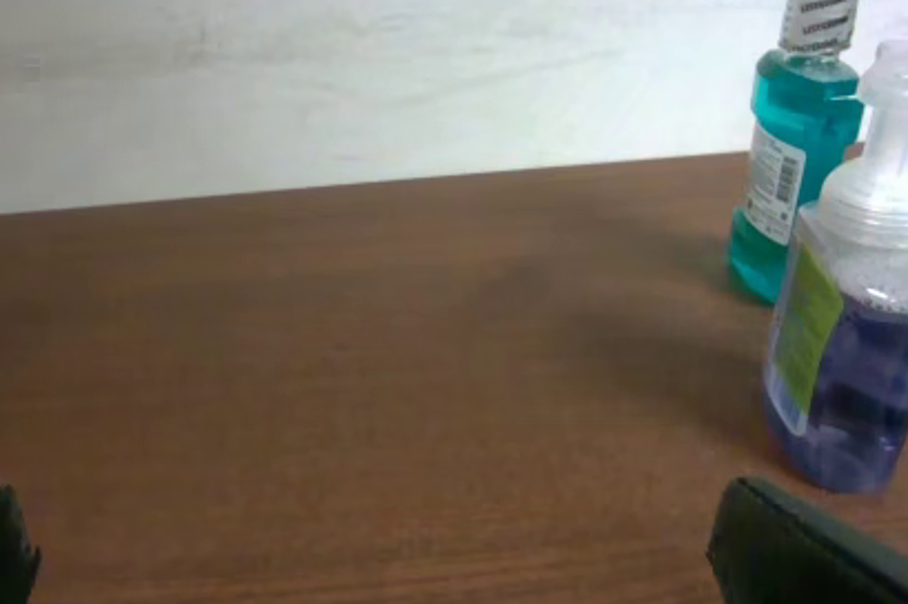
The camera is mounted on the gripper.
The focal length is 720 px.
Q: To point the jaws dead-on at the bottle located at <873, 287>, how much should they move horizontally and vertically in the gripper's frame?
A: You'd move 18.2 centimeters right and 5.0 centimeters down.
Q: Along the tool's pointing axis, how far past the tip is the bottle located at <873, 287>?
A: About 16.2 centimeters.
